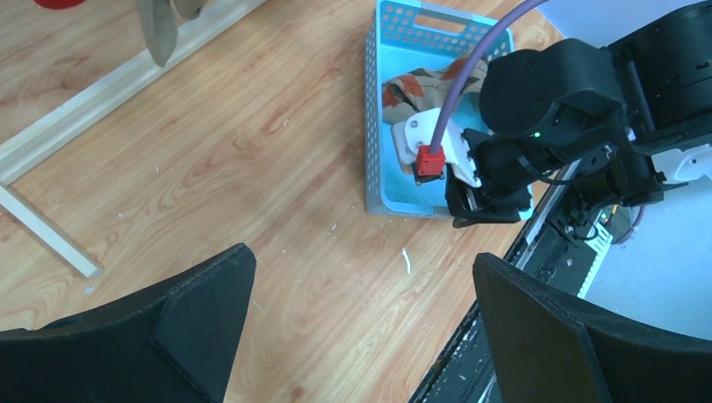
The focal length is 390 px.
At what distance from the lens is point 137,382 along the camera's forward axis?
75 millimetres

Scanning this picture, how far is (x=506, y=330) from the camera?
0.11m

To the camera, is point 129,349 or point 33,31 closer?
point 129,349

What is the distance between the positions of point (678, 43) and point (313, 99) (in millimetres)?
398

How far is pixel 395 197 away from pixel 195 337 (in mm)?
440

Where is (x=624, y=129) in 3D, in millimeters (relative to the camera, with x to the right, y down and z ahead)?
(182, -49, 256)

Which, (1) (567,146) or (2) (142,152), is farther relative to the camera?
(2) (142,152)

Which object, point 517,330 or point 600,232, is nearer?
point 517,330

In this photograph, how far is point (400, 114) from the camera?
55.4 cm

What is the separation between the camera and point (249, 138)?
0.49 meters

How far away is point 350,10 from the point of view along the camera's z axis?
590 mm

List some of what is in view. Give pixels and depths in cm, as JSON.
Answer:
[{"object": "argyle sock", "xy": [415, 87], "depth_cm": 55.6}]

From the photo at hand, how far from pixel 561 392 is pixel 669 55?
0.26 meters

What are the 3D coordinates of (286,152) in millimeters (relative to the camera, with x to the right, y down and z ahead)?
(-90, -64, 503)

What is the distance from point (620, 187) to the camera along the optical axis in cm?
53.3

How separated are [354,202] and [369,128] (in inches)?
3.90

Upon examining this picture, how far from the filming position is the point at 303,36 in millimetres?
555

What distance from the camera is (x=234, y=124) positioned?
19.40 inches
